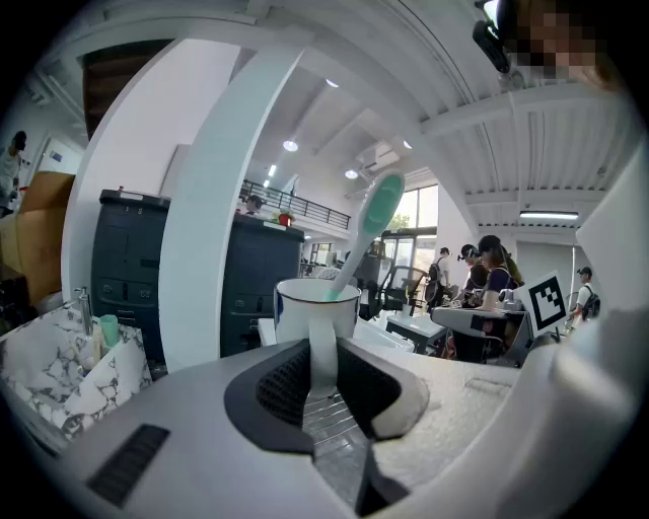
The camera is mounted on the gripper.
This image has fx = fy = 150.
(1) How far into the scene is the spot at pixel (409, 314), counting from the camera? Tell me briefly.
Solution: 1.27 metres or so.
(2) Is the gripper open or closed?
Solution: Closed on the mug's handle
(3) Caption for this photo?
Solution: A gripper holds a white mug with a pale green spoon-like utensil in it, while people stand in the background of a bright indoor space.
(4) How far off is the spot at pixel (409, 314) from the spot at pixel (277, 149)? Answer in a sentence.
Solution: It's about 6.48 metres.
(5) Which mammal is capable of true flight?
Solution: The bat
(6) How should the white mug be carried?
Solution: Grip it firmly by the handle and keep it upright so nothing tips out.
